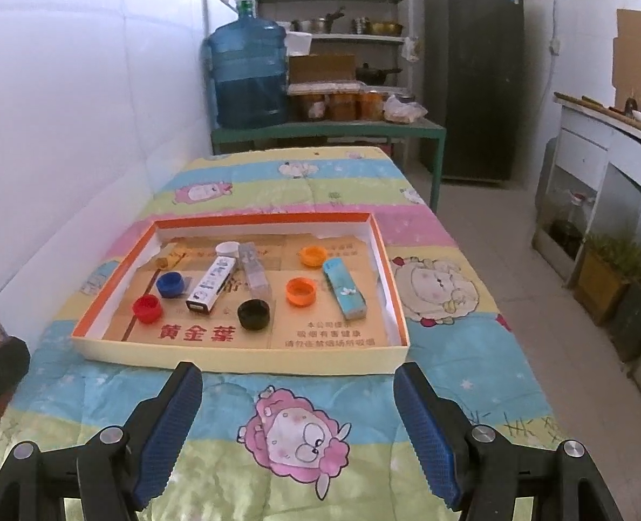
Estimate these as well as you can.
Between the surface at (336, 432) and the surface at (411, 158), what's closest to the camera? -> surface at (336, 432)
farther from camera: the surface at (224, 219) than the surface at (290, 427)? (yes/no) -> yes
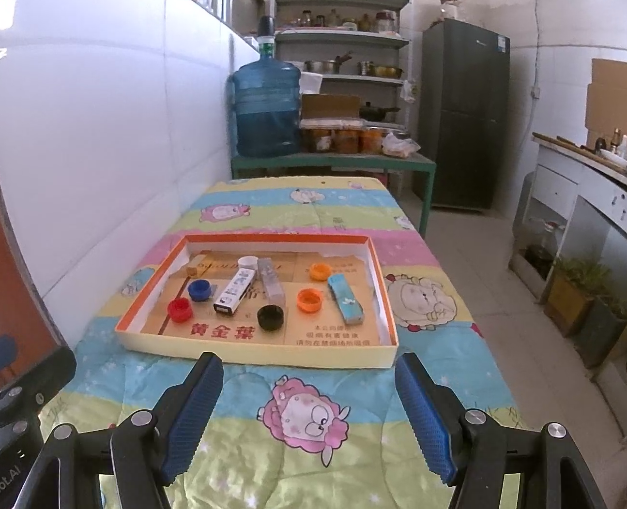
Between the surface at (277, 441) and the surface at (487, 208), what's closest to the camera? -> surface at (277, 441)
farther from camera: the surface at (445, 318) than the surface at (295, 413)? (yes/no) -> yes
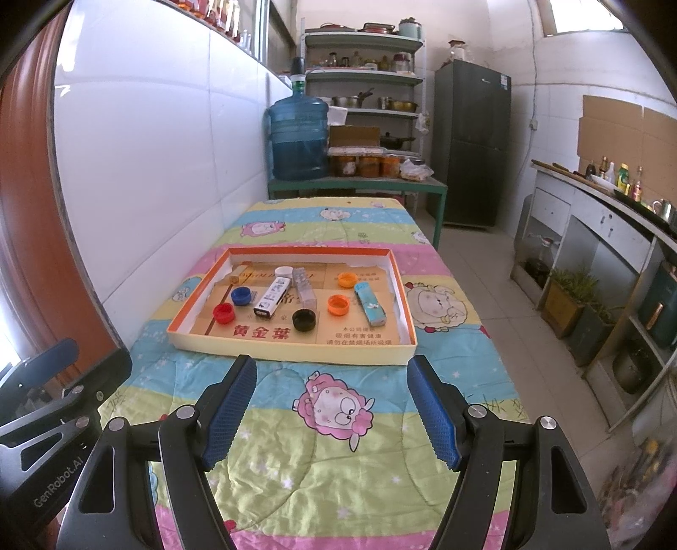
Between the surface at (370, 227) and the surface at (517, 178), what's closest to the camera? -> surface at (370, 227)
farther from camera: the surface at (470, 108) than the surface at (305, 282)? (yes/no) -> yes
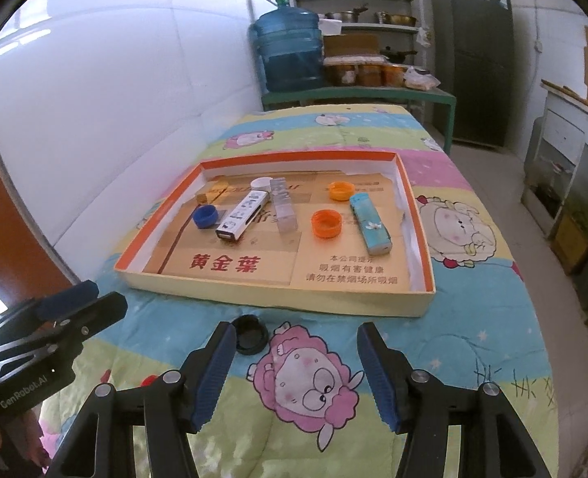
Between the surface at (219, 195) and the surface at (163, 282), what's closest to the camera? -> surface at (163, 282)
farther from camera: the surface at (154, 102) than the surface at (491, 359)? (yes/no) -> yes
